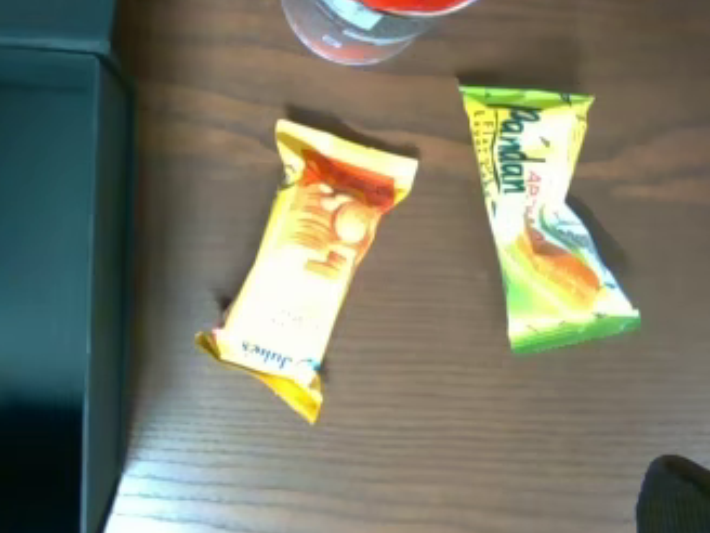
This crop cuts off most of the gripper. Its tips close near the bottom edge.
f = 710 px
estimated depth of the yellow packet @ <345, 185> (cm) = 30.0
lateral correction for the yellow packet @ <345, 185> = right
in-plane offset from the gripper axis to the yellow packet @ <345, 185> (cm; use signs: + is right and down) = 2.3, 2.7
